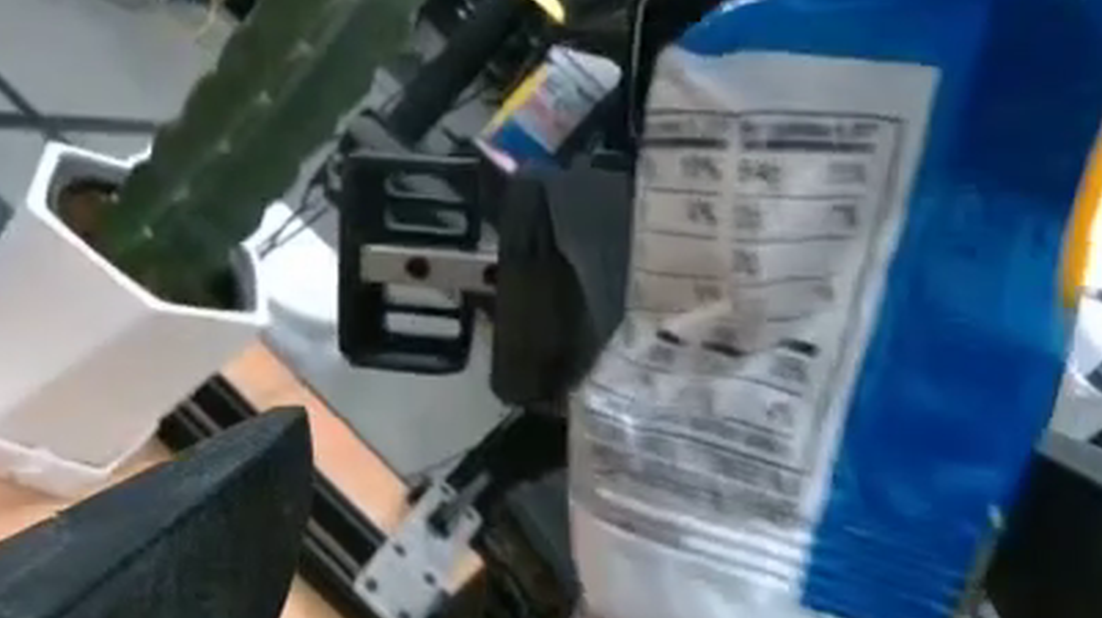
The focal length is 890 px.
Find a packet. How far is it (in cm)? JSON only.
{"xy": [812, 405], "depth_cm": 8.2}
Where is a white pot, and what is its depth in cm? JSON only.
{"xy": [56, 366], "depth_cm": 43.1}
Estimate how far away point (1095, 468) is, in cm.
8.6
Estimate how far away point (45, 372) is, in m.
0.433
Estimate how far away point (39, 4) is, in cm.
316.8
